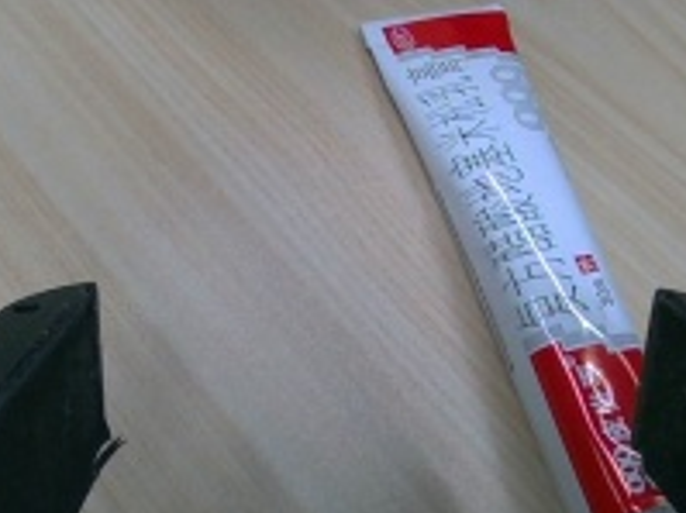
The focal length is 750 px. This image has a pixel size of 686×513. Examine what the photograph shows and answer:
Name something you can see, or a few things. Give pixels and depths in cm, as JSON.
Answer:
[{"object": "tube", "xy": [511, 225], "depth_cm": 14.3}]

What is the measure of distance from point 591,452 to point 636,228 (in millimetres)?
65

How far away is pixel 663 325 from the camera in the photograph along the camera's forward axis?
9.1 centimetres

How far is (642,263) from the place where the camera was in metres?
0.166

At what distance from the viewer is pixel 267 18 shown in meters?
0.175

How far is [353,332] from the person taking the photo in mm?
143

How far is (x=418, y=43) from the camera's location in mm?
171

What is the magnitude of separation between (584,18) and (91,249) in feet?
0.454

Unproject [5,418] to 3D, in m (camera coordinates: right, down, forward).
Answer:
(-0.030, 0.014, 0.065)

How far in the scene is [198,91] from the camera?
16.1 cm

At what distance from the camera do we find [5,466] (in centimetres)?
6.5

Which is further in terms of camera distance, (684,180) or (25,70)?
(684,180)

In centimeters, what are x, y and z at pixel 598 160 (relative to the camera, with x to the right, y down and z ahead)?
(5.8, -2.2, 17.7)

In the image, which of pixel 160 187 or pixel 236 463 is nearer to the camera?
pixel 236 463

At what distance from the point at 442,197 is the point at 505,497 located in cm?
5.9

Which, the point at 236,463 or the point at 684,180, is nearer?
the point at 236,463

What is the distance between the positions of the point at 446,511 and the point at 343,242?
55 mm

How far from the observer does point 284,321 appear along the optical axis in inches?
5.54
